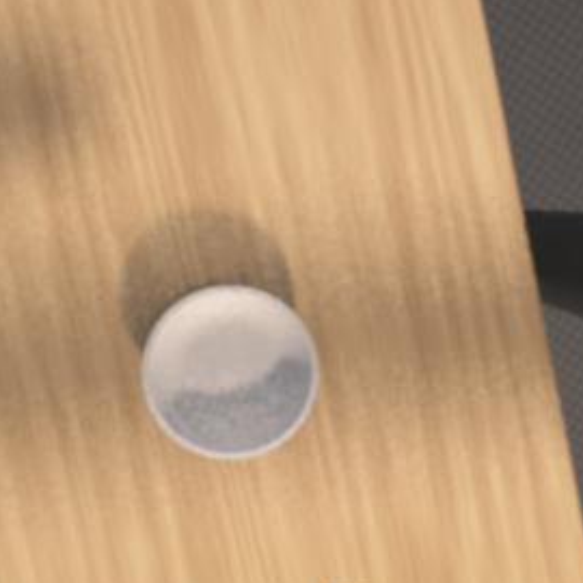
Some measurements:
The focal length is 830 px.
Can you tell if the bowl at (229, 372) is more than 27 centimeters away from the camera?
Yes
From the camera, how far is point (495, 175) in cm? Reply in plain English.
41.8 centimeters.
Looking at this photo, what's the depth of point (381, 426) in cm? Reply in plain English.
The depth is 43.1 centimeters.
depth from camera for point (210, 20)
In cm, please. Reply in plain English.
40.4 centimeters.
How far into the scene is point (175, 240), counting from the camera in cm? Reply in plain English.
Looks like 41.5 centimeters.
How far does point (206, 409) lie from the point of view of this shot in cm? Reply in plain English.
Depth: 42.1 centimeters.
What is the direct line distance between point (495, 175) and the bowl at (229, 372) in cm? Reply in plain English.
Roughly 16.5 centimeters in a straight line.
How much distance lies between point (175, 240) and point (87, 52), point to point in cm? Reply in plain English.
approx 10.2 centimeters
